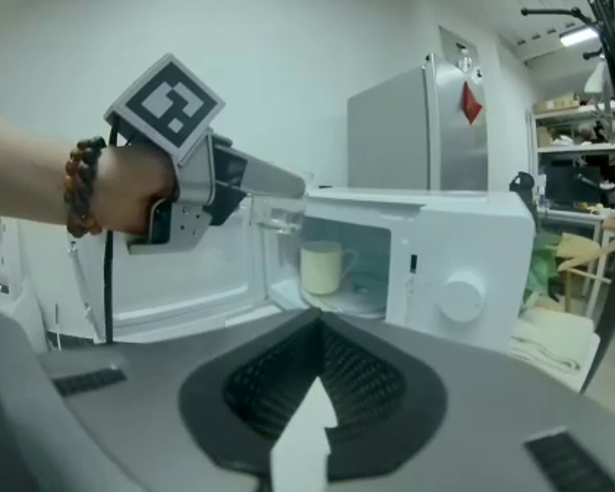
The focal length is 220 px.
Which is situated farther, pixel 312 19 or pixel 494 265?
pixel 312 19

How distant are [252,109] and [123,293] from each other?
3.263ft

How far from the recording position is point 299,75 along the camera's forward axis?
38.02 inches

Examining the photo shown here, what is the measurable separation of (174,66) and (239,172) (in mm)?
105

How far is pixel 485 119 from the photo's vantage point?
0.755 metres

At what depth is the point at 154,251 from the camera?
0.558 ft

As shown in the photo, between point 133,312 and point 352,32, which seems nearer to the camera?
point 133,312

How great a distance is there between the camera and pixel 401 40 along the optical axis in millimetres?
1047

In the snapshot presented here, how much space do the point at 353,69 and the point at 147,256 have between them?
138.8 centimetres

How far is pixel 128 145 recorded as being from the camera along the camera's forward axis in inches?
5.68

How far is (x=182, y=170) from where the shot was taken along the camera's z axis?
0.492 ft

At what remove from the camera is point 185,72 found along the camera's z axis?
127 millimetres

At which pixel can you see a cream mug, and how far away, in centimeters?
(321,267), 42.8 centimeters

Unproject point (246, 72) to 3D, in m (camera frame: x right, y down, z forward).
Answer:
(-0.328, -0.868, 0.888)

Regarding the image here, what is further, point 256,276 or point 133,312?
point 256,276

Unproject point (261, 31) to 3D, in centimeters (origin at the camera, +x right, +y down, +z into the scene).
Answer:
(-27.1, -113.4, 82.9)

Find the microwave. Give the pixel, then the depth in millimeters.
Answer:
[457, 248], 166 millimeters

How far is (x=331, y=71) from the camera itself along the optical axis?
3.287 ft

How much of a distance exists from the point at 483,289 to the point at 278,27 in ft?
4.744
